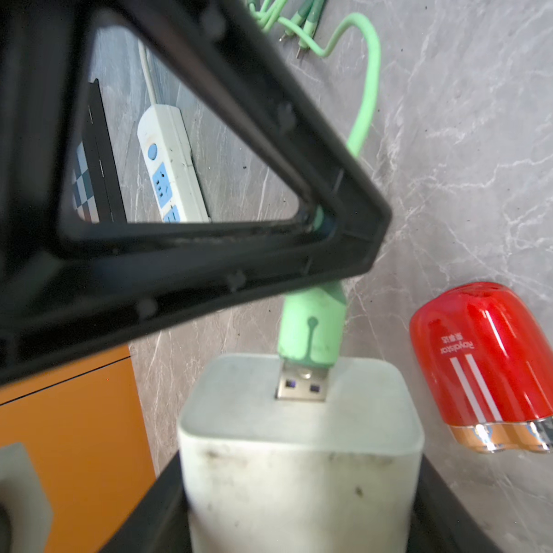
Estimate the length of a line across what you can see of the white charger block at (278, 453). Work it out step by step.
Actual size ≈ 5.1 cm
Opposite edges: (179, 453), (421, 453)
Apparent size = 421 − 179 = 242 px
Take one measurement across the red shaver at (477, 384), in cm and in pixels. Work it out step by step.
Actual size ≈ 5.3 cm
Opposite edges: (438, 406), (549, 346)
Apparent size = √((549 − 438)² + (406 − 346)²) = 126 px
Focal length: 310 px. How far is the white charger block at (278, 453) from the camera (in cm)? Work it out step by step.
Depth = focal length × actual size / apparent size = 310 × 5.1 / 242 = 6.5 cm
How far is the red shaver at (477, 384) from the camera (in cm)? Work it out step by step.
Depth = focal length × actual size / apparent size = 310 × 5.3 / 126 = 13.0 cm
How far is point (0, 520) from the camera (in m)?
0.073
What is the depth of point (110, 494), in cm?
57.7
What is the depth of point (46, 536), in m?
0.083
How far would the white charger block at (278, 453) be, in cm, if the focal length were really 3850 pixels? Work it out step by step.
Depth = focal length × actual size / apparent size = 3850 × 5.1 / 242 = 81.1 cm
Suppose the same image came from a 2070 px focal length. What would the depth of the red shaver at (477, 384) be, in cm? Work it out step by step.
Depth = focal length × actual size / apparent size = 2070 × 5.3 / 126 = 87.1 cm
